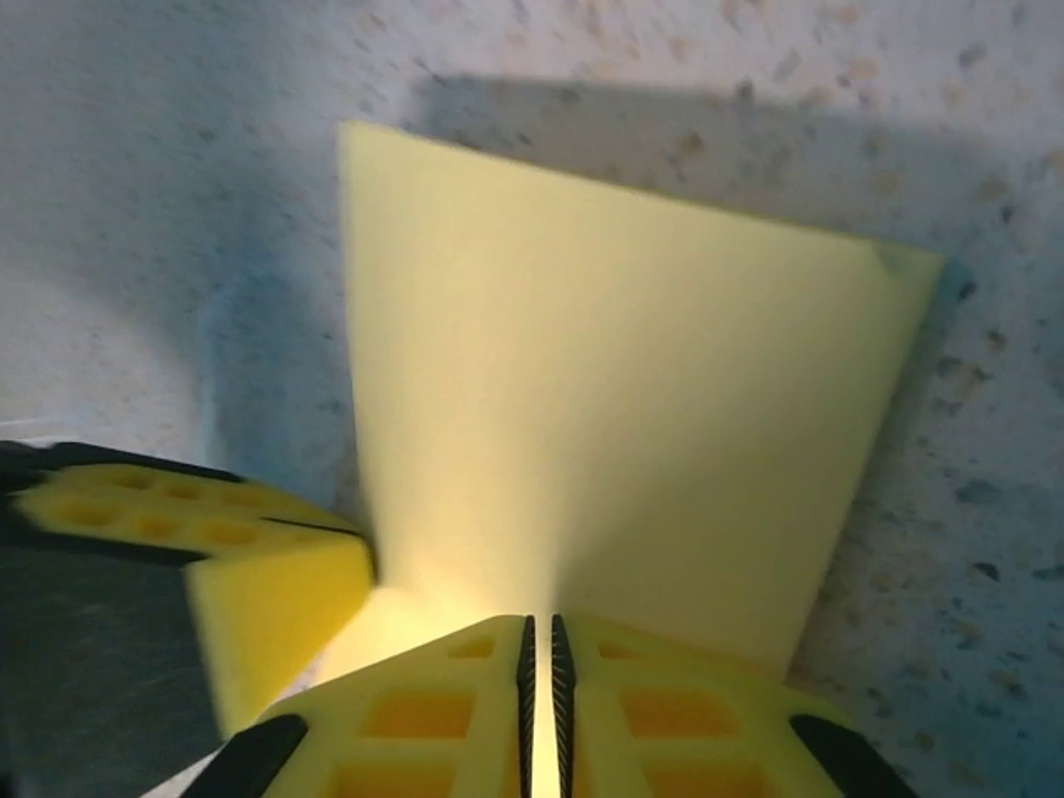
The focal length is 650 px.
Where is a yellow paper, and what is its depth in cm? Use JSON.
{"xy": [622, 391], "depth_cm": 9.0}
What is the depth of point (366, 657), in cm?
15.0
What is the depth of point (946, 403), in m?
0.068
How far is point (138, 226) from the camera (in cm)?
21.9
